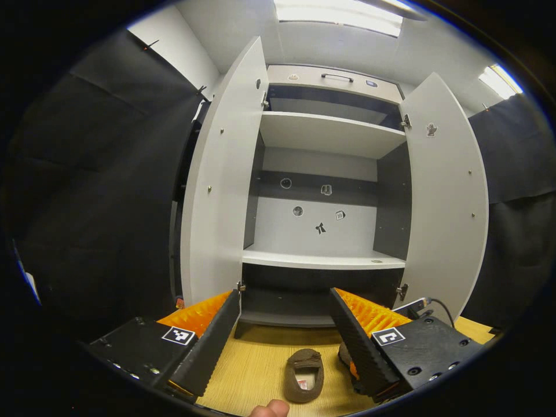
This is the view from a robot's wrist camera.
measured depth of point (x=227, y=271): 0.34 m
point (x=450, y=210) depth (from camera): 0.30 m
camera depth of point (x=269, y=300): 0.59 m
viewer distance to point (x=381, y=146): 0.63 m
point-to-point distance point (x=381, y=146)–point (x=207, y=237): 0.72 m
